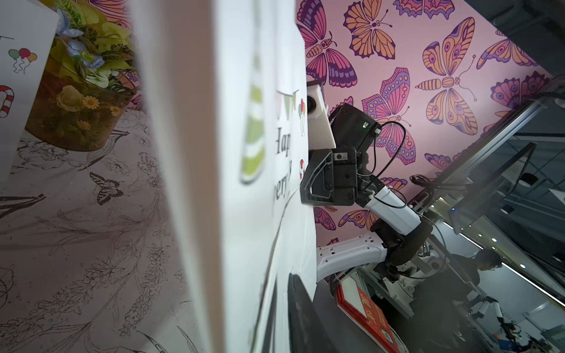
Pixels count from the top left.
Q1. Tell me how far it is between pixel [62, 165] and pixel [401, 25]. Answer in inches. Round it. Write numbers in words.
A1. Thirty-seven inches.

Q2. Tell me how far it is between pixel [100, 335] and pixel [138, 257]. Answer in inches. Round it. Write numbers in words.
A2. Five inches.

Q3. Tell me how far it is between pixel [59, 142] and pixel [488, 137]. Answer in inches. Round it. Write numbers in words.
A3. Forty-four inches.

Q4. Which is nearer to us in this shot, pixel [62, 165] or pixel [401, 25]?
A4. Pixel [62, 165].

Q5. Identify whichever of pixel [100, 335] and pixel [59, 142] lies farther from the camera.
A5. Pixel [59, 142].

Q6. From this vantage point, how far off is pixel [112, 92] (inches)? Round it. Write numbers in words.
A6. Seventeen inches.

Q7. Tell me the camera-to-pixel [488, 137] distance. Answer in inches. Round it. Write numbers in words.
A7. Twenty-four inches.

